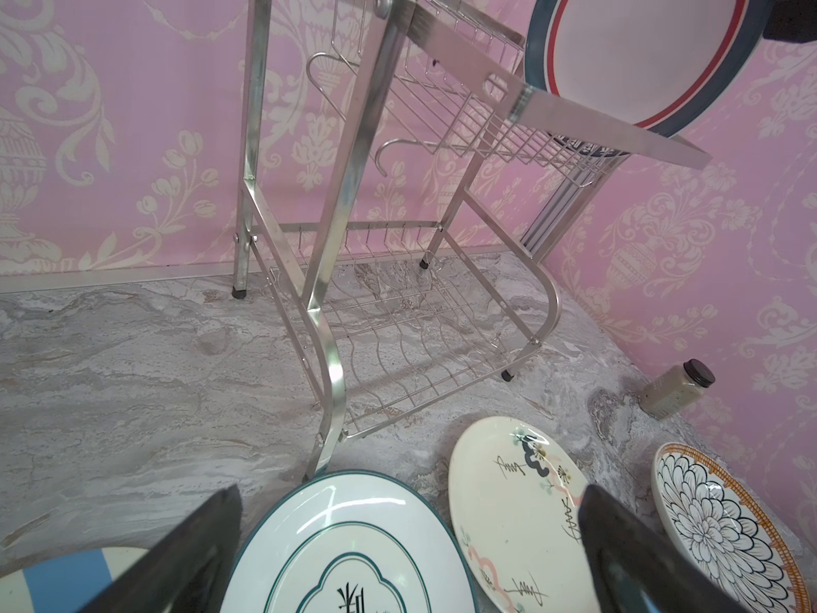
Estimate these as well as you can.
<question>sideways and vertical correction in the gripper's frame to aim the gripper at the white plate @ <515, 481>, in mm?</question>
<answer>126 mm to the right / 265 mm down.</answer>
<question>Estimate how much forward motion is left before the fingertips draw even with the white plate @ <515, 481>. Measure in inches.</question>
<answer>About 8.5 in.</answer>
